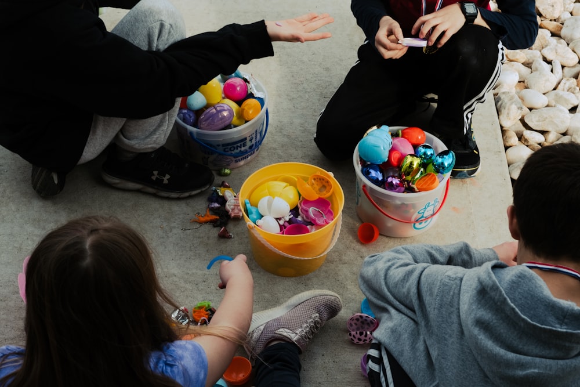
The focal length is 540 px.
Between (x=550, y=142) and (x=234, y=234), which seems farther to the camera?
(x=550, y=142)

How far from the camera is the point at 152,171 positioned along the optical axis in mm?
1897

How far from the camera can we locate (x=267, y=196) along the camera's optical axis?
1691 mm

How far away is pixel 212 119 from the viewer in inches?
72.6

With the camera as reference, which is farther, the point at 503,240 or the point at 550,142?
the point at 550,142

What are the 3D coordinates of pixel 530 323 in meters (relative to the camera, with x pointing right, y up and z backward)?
(0.40, -0.22, -0.90)

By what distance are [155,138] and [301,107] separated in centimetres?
69

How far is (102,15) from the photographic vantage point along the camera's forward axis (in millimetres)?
2602

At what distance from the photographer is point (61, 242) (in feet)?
3.10

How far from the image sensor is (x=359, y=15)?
1979mm

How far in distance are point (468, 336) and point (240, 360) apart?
703mm

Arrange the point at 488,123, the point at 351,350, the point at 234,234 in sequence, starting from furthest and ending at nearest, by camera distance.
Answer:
the point at 488,123 → the point at 234,234 → the point at 351,350

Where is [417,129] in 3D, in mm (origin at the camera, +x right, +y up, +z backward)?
(433, 219, -1840)

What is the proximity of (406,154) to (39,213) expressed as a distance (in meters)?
1.26

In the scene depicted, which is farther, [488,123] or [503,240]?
[488,123]

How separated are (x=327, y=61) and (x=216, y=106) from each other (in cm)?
80

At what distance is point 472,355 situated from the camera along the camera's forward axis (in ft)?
3.37

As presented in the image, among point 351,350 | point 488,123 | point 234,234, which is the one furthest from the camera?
point 488,123

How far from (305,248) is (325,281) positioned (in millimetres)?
174

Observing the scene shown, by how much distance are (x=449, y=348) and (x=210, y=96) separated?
3.98 feet

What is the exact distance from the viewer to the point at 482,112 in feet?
7.41

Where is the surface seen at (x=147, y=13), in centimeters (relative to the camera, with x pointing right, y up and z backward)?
(-47, 59, -177)

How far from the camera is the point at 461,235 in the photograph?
1856mm
